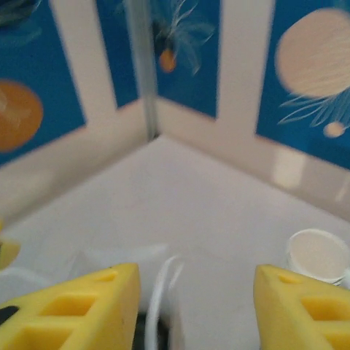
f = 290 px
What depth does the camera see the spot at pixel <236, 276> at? 589 millimetres
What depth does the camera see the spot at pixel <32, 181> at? 795 millimetres
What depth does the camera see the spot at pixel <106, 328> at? 64 millimetres
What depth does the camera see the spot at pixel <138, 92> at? 946 millimetres
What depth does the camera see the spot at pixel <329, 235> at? 423 millimetres
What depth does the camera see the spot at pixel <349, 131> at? 586 millimetres
